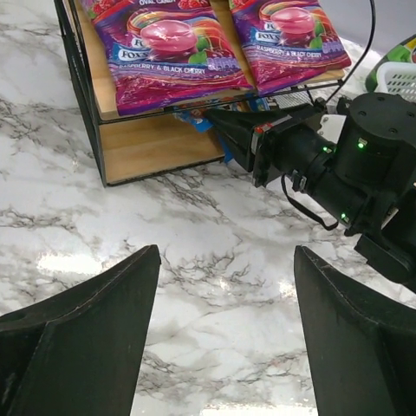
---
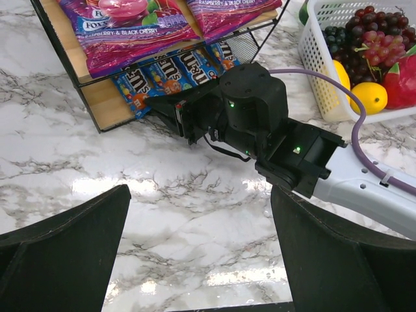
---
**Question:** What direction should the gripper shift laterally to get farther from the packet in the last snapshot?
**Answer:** right

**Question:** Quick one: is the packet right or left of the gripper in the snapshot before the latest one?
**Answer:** right

